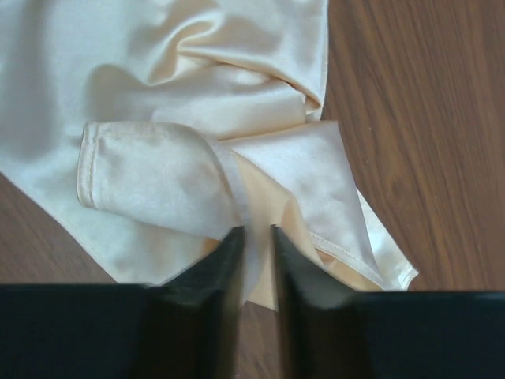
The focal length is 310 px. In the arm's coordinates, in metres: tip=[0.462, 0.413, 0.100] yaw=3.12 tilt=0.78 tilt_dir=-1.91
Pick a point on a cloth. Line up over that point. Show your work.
Cloth: at (174, 106)
Where the gripper would land: (251, 228)
Offset right in the picture ≈ -0.033 m
Offset up in the picture ≈ 0.063 m
Picture right, in the arm's axes = (cos(yaw), sin(yaw)) = (cos(3.12), sin(3.12)) = (-1.000, 0.022)
Picture up, in the arm's axes = (-sin(yaw), cos(yaw)) = (-0.022, -1.000)
Move = offset right × picture right + offset up × picture up = -0.033 × (-1.000, 0.022) + 0.063 × (-0.022, -1.000) = (0.032, -0.064) m
Target = tip + move = (0.462, 0.413) + (0.032, -0.064) = (0.494, 0.349) m
Distance to move = √(0.032² + (-0.064)²) = 0.072 m
Lined up before the move (within 0.02 m)? 0.072 ≥ 0.02, so no
